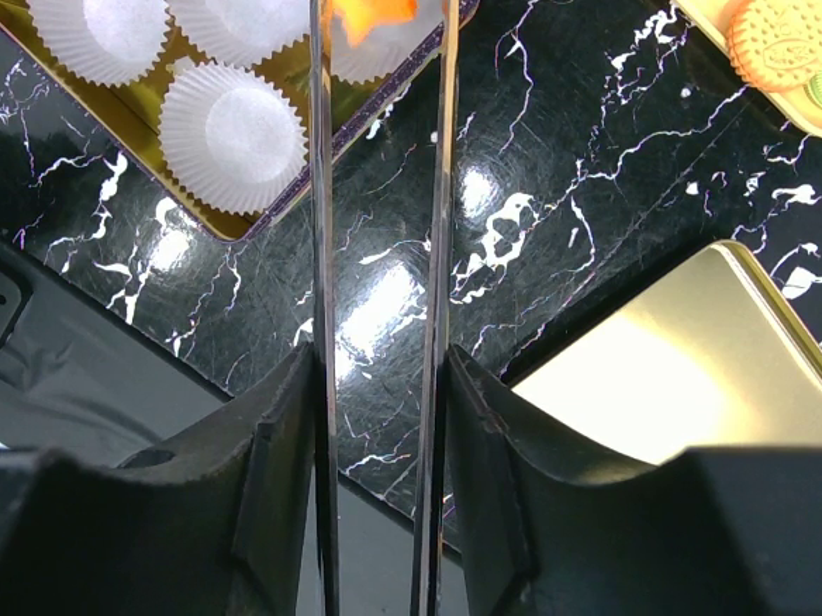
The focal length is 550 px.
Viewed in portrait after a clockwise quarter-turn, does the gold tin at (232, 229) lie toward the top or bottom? top
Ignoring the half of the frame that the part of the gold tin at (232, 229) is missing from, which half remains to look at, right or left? left
